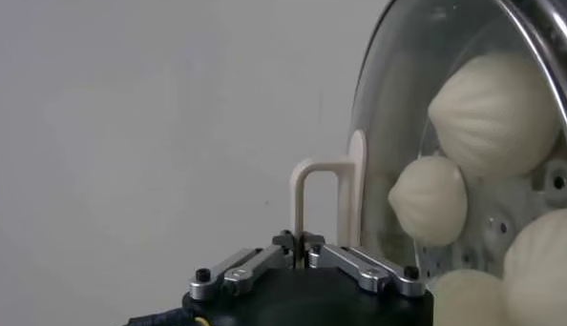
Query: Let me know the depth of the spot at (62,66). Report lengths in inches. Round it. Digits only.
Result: 20
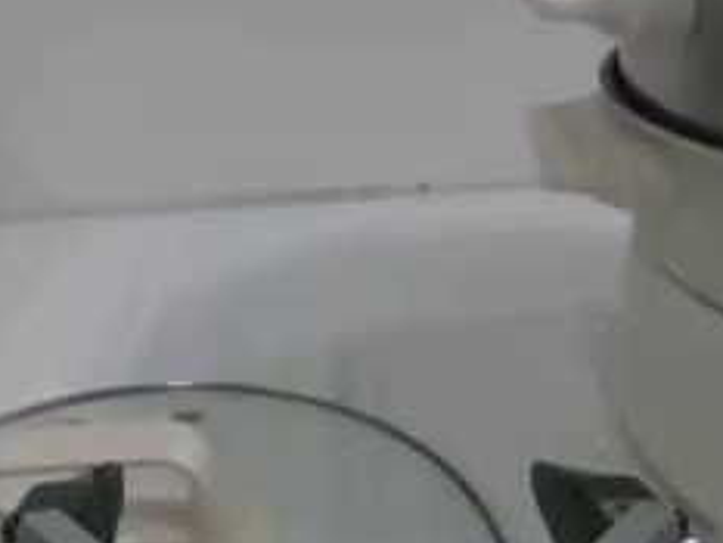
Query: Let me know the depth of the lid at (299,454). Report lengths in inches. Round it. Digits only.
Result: 17
